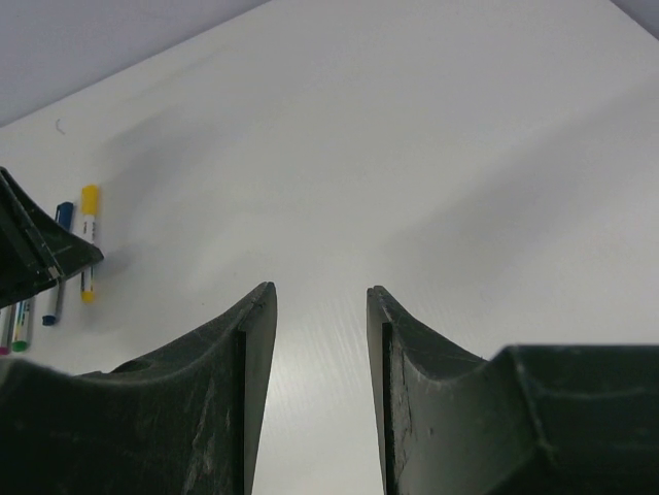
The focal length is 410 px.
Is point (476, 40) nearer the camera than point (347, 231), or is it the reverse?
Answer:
point (347, 231)
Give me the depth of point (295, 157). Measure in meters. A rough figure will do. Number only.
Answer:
0.40
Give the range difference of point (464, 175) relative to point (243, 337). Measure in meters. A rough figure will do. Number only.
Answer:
0.24
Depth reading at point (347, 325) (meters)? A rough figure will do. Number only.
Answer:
0.31
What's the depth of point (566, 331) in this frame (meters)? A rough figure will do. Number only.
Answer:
0.27
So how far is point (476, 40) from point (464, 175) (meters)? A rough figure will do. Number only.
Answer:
0.16
